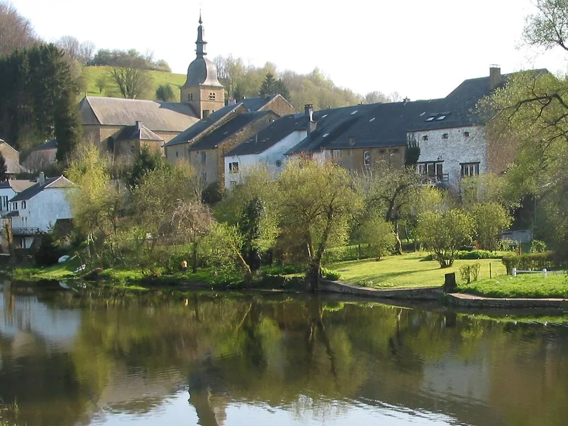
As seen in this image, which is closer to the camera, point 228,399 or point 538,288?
point 228,399

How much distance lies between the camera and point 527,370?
1972cm

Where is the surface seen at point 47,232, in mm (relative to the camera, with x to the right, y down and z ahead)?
(-16310, 1453, 60660)

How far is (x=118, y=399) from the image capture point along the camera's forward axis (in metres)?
19.3

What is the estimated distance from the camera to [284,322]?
31293mm

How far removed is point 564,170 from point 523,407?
12827 mm

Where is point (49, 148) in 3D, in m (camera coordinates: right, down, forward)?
(-20.75, -5.63, 78.49)

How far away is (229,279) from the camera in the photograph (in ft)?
144

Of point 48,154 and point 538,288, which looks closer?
point 538,288

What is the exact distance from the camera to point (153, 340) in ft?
92.0

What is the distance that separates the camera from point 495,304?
3069 cm

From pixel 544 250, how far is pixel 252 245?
15.1 metres

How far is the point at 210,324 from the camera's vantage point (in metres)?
31.5

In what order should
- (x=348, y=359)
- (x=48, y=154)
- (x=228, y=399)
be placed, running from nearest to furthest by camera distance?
(x=228, y=399) < (x=348, y=359) < (x=48, y=154)

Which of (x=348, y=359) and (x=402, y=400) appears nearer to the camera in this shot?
(x=402, y=400)

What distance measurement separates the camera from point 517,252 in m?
37.5

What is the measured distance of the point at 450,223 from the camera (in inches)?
1483

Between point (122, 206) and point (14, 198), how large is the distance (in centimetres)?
1873

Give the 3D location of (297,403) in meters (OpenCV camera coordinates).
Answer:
(0.28, 4.18, 18.22)

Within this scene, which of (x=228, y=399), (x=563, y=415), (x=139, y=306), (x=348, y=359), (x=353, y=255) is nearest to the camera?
(x=563, y=415)

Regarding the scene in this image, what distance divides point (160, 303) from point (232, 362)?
52.9 ft

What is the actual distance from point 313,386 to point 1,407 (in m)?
6.87

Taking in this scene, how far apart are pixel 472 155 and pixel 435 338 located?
90.2 feet
